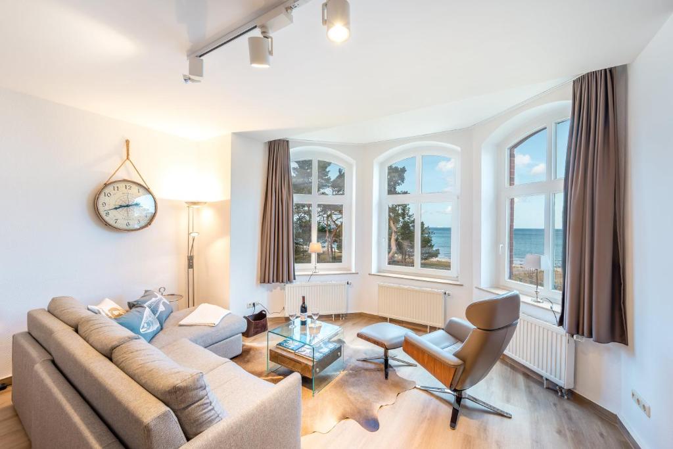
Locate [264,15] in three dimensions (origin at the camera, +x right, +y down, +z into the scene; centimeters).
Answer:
(-38, -109, 144)

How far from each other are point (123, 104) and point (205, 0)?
1.91 m

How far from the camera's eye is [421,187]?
422 centimetres

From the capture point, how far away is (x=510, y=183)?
10.9 feet

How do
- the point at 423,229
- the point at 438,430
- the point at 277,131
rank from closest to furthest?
the point at 438,430 < the point at 277,131 < the point at 423,229

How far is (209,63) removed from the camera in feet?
6.47

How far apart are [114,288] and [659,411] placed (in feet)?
15.3

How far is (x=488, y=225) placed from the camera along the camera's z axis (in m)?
3.42

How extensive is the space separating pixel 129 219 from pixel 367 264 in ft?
10.4

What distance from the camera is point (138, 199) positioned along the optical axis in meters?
3.23

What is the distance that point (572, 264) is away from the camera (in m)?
2.20

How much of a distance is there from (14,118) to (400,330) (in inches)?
160

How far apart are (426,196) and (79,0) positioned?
12.8 ft

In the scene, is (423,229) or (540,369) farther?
(423,229)

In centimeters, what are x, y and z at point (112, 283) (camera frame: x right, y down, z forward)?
(-248, 66, 305)

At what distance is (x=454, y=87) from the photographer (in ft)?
7.48

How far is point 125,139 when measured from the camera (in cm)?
314

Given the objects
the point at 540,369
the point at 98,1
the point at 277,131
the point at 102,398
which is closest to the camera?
the point at 102,398

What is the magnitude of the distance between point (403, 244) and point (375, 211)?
0.69m

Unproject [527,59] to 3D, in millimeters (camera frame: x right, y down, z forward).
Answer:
(1308, -1130, 1882)

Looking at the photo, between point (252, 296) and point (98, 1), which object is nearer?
point (98, 1)

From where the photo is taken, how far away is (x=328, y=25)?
1257 millimetres

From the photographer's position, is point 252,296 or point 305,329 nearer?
point 305,329
